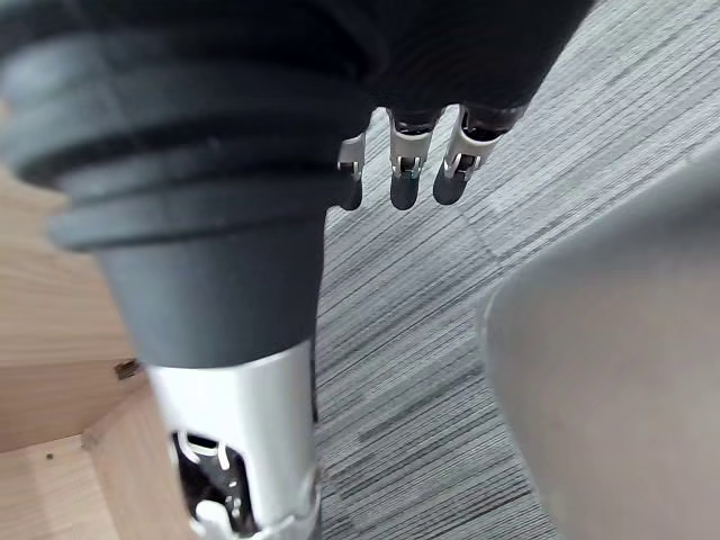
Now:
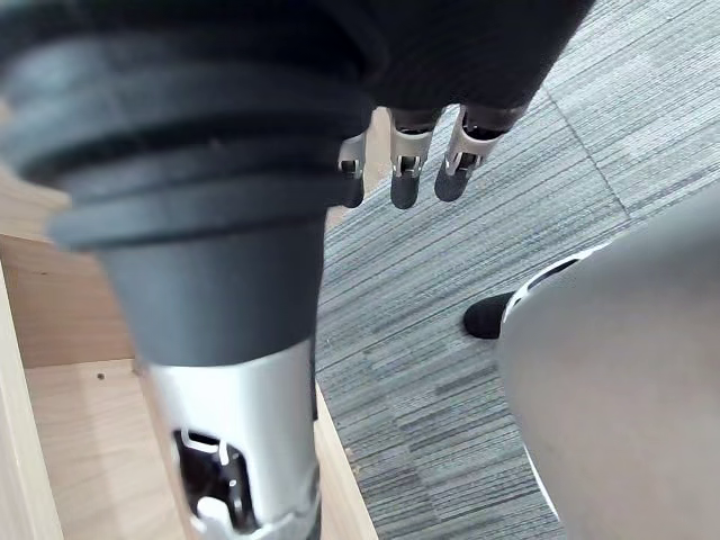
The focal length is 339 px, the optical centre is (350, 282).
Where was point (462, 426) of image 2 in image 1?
[385, 471]
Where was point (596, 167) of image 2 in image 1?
[469, 223]
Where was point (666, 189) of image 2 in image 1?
[529, 238]
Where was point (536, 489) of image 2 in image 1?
[455, 525]
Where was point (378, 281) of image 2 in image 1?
hidden
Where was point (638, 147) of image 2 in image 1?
[501, 203]
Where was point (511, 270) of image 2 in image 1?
[410, 320]
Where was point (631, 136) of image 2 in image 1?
[494, 193]
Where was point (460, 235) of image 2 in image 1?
[366, 291]
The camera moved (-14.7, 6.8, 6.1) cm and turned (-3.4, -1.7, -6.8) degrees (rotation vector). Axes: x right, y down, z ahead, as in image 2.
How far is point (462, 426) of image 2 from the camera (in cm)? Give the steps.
Match in image 1: (385, 471)
Lens distortion: small
Without the rotation = (385, 471) rotated by (3.4, 1.7, 6.8) degrees = (373, 449)
Shift in x = 373 - 462 = -89 px
Pixels from centre = 373 - 350 = 23 px
Depth = (focal length * move right - pixels from centre * move ahead) / shift = (339 * (-14.7) - 23 * 6.1) / (-89) = (-4983.3 - 140.3) / (-89) = -5123.6 / (-89) = 57.6 cm
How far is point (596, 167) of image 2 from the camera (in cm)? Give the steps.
Match in image 1: (469, 223)
Lens distortion: small
Without the rotation = (469, 223) rotated by (3.4, 1.7, 6.8) degrees = (489, 217)
Shift in x = 489 - 596 = -107 px
Pixels from centre = 489 - 350 = 139 px
Depth = (focal length * move right - pixels from centre * move ahead) / shift = (339 * (-14.7) - 139 * 6.1) / (-107) = (-4983.3 - 847.9) / (-107) = -5831.2 / (-107) = 54.5 cm
